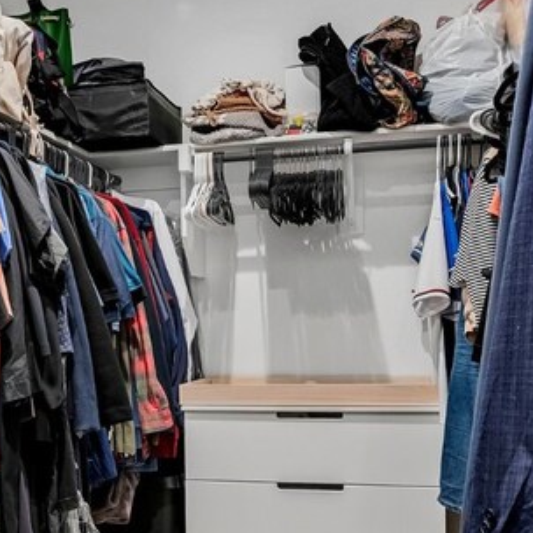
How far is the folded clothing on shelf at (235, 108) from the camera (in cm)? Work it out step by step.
Edge pixels: (187, 113), (286, 113)
Physical size ≈ 33.8 cm
Apparent size = 286 - 187 = 99 px
Focal length ≈ 840 px
Depth = focal length * physical size / apparent size = 840 * 33.8 / 99 = 286.8 cm
